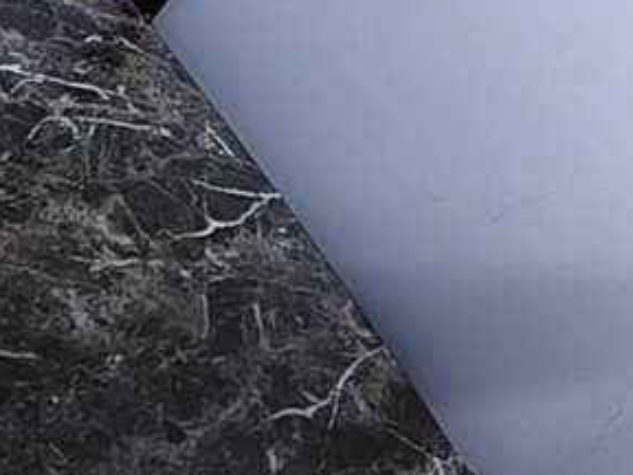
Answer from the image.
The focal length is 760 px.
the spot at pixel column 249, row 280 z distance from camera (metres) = 0.59
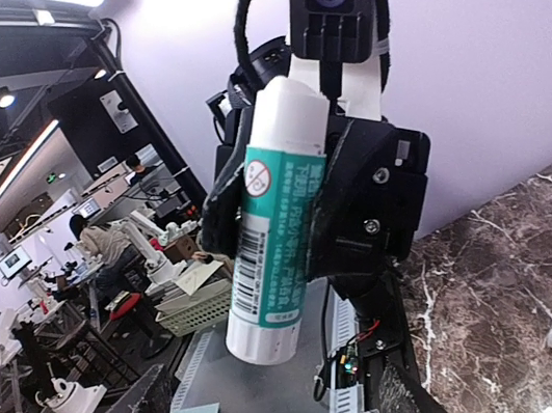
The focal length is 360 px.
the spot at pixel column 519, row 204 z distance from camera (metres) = 0.55
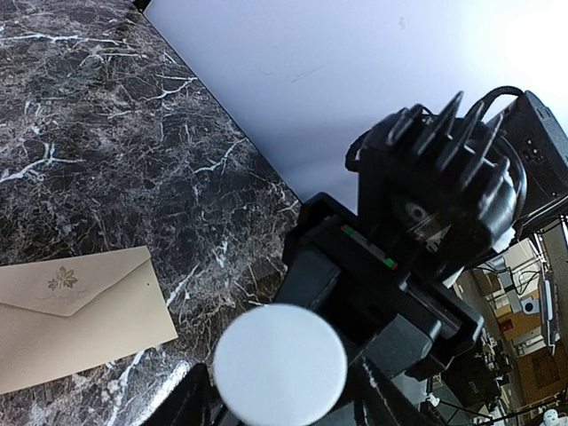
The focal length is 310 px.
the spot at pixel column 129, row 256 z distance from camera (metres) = 0.30
